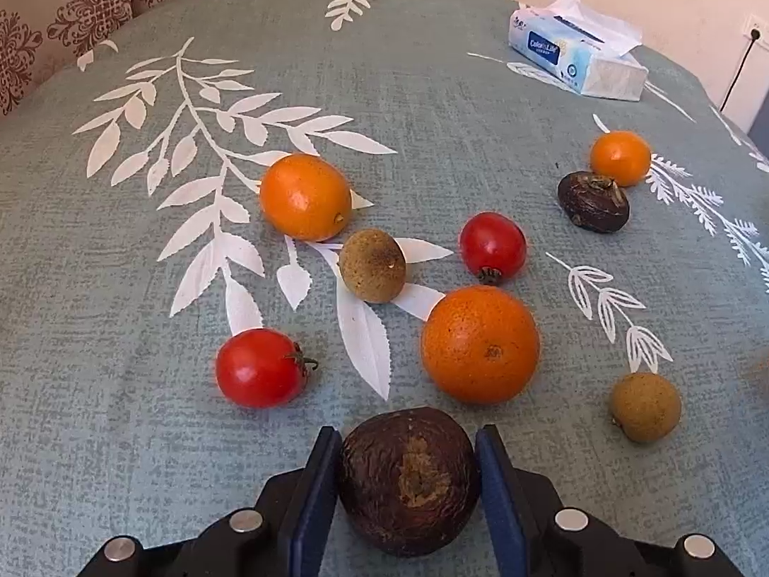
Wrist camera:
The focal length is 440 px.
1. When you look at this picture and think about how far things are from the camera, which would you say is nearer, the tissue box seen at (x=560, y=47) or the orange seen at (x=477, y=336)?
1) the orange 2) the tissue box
1
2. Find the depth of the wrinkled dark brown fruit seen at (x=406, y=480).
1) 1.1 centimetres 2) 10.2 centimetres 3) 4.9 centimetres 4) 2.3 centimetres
2
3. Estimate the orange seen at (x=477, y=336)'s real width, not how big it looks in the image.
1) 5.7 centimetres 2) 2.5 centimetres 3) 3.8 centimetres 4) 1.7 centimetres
3
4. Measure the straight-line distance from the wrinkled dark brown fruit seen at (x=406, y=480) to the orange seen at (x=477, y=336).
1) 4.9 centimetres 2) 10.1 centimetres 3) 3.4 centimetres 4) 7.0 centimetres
1
